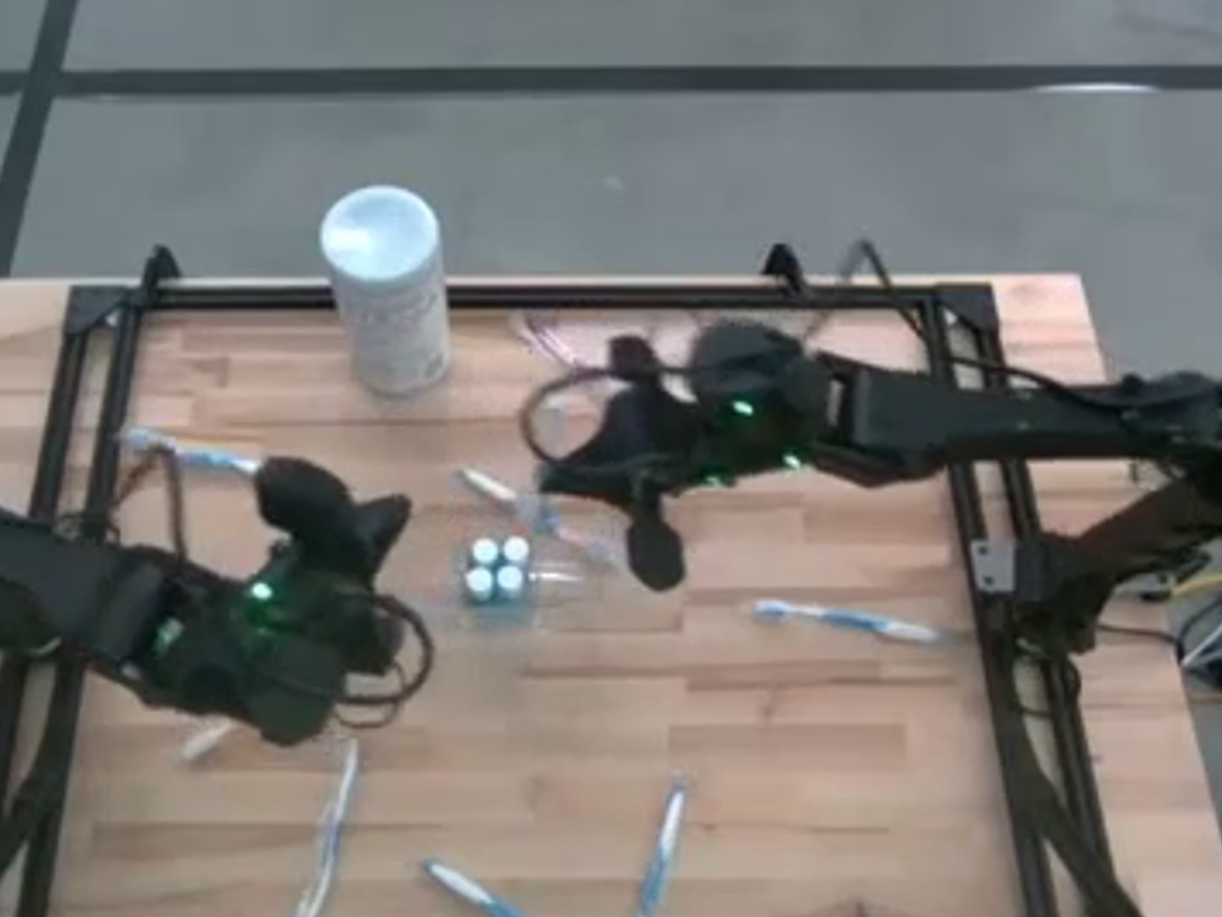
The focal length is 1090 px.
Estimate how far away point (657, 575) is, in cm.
77.6
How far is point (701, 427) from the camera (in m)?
0.781
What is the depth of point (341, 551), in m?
0.733
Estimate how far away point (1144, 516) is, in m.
0.799
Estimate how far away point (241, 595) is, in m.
0.700
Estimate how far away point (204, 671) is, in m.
0.637
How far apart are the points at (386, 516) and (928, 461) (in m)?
0.368
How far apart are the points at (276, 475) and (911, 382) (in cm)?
42.5
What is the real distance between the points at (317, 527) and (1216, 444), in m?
0.546
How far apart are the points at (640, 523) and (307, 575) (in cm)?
23.3
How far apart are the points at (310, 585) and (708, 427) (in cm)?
29.9
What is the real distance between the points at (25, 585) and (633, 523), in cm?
39.5
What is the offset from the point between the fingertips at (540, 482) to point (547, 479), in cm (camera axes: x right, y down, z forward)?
0.5, -0.3, -0.9
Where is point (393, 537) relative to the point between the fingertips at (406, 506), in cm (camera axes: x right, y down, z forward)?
-0.9, 2.1, -1.4
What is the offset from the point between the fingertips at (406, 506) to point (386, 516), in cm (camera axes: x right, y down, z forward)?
-1.2, 0.6, -3.2
